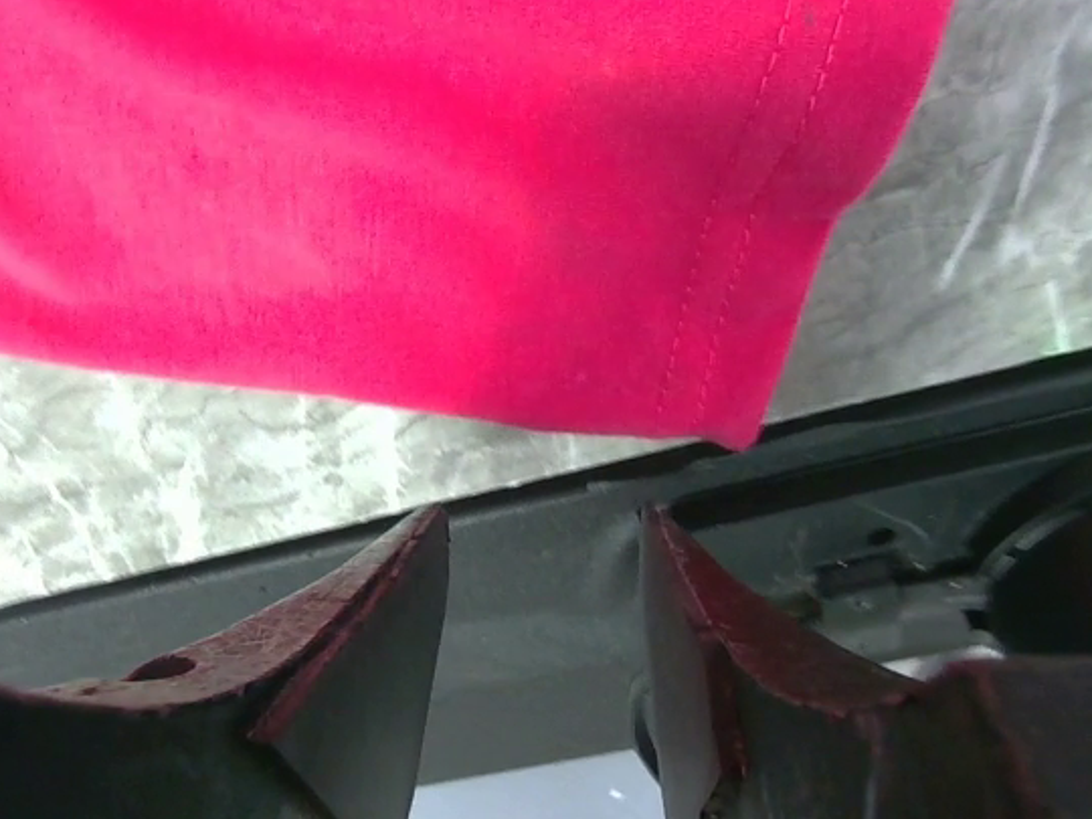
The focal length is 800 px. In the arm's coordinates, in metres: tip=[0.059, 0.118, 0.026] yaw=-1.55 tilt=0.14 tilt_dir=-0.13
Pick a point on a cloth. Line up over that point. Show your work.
Cloth: at (520, 187)
Going straight down, the gripper lands at: (543, 450)
Gap right in the image ≈ -0.002 m
Gap up in the image ≈ 0.059 m
Image right, in the arm's axes = (cos(yaw), sin(yaw)) = (cos(-1.55), sin(-1.55)) = (0.021, -1.000)
Image up, in the arm's axes = (-sin(yaw), cos(yaw)) = (1.000, 0.021)
Move = gap right · image right + gap up · image up = -0.002 · (0.021, -1.000) + 0.059 · (1.000, 0.021) = (0.059, 0.003) m
Goal = tip + move = (0.059, 0.118) + (0.059, 0.003) = (0.118, 0.121) m
Length of the move = √(0.059² + 0.003²) = 0.059 m
Lined up before moving (within 0.02 m)? 0.059 ≥ 0.02, so no
